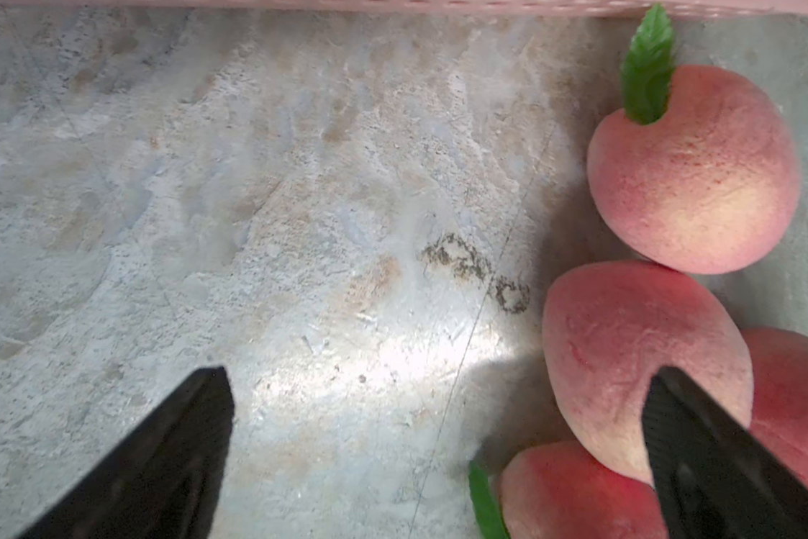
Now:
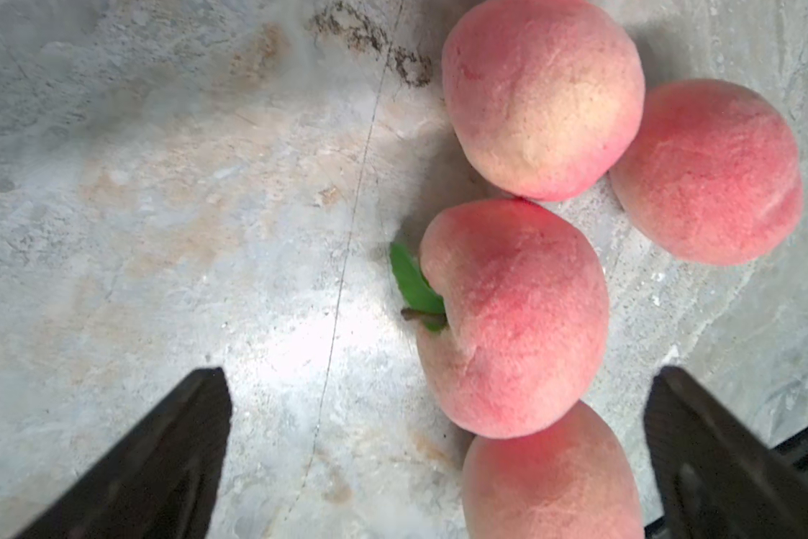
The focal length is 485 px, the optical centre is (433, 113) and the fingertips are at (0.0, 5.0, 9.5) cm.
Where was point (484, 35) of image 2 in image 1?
[598, 324]
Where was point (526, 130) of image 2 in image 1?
[633, 439]
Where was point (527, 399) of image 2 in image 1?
out of view
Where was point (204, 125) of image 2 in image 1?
[315, 348]
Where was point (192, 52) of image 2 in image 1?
[313, 281]
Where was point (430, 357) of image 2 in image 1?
out of view
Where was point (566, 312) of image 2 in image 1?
out of view
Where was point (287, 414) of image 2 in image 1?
out of view
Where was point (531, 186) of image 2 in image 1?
[627, 475]
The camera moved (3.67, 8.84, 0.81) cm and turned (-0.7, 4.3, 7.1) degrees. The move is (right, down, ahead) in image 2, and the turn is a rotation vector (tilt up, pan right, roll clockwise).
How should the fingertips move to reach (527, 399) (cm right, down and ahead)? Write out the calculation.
Match in image 1: out of view, so can't triangulate
Depth by eye ≈ 16.1 cm
Right of the camera ≈ 3.1 cm
Down from the camera ≈ 8.9 cm
From the fingertips = (right, down, depth) − fingertips = (3.1, 8.9, 16.1) − (0.0, 5.0, 9.5) = (3.1, 3.9, 6.6) cm
Would the fingertips close on that exact spot? no
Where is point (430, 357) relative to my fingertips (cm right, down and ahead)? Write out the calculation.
Match in image 1: out of view, so can't triangulate
Depth by eye ≈ 18.3 cm
Right of the camera ≈ -0.1 cm
Down from the camera ≈ 8.6 cm
From the fingertips = (right, down, depth) − fingertips = (-0.1, 8.6, 18.3) − (0.0, 5.0, 9.5) = (-0.1, 3.6, 8.8) cm
Would the fingertips close on that exact spot? no
